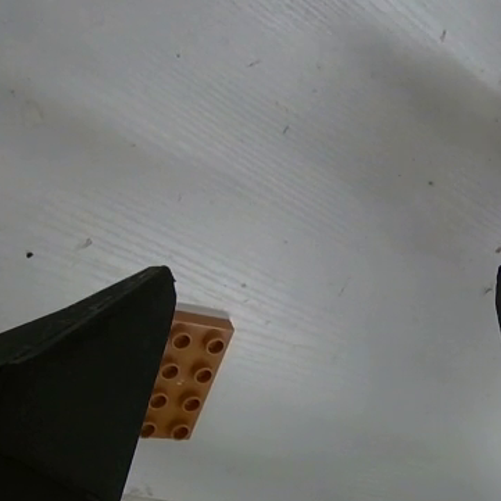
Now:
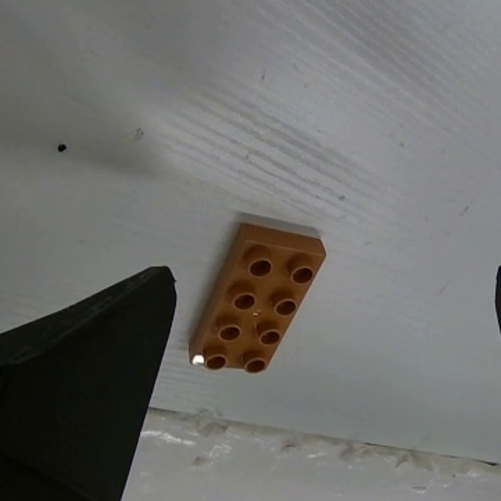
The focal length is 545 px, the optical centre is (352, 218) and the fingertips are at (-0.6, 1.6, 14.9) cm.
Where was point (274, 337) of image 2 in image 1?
[195, 404]
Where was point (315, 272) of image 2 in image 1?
[226, 345]
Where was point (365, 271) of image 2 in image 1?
[268, 346]
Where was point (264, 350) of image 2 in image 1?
[187, 417]
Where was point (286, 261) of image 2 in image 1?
[202, 336]
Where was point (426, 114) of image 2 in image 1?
[302, 219]
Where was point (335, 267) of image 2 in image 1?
[242, 342]
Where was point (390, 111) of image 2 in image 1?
[274, 218]
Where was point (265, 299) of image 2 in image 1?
[187, 369]
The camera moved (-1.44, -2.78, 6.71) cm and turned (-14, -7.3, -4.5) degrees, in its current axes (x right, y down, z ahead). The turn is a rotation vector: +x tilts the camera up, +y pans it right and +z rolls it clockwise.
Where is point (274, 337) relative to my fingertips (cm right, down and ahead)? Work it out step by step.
Same point in image 1: (195, 404)
Lens distortion: small
Without the rotation = (195, 404) rotated by (14, 7.3, 4.5) degrees = (266, 252)
Shift in y = 252 - 337 = -85 px
Pixels from centre = 252 - 218 = 34 px
Depth = (focal length * move down - pixels from centre * move ahead) / shift = (545 * (-2.78) - 34 * 6.71) / (-85) = (-1515.1 - 228.14) / (-85) = -1743.24 / (-85) = 20.5 cm
Right of the camera = (x - centre x) * depth / focal length = (274 - 352) * 20.5 / 545 = -2.9 cm
Down from the camera = (y - centre y) * depth / focal length = (337 - 218) * 20.5 / 545 = 4.5 cm
From the fingertips = (right, down, depth) - fingertips = (-2.9, 4.5, 20.5) - (-0.6, 1.6, 14.9) = (-2.3, 2.9, 5.6) cm
Between the fingers? no
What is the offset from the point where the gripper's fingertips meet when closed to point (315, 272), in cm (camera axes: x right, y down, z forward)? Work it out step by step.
Same point in image 1: (226, 345)
Lens distortion: small
Without the rotation = (226, 345) rotated by (14, 7.3, 4.5) degrees = (296, 201)
Shift in y = 201 - 272 = -71 px
Pixels from centre = 201 - 218 = -17 px
Depth = (focal length * move down - pixels from centre * move ahead) / shift = (545 * (-2.78) - (-17) * 6.71) / (-71) = (-1515.1 - (-114.07)) / (-71) = -1401.03 / (-71) = 19.7 cm
Right of the camera = (x - centre x) * depth / focal length = (315 - 352) * 19.7 / 545 = -1.3 cm
Down from the camera = (y - centre y) * depth / focal length = (272 - 218) * 19.7 / 545 = 2.0 cm
From the fingertips = (right, down, depth) - fingertips = (-1.3, 2.0, 19.7) - (-0.6, 1.6, 14.9) = (-0.7, 0.4, 4.8) cm
Between the fingers? no
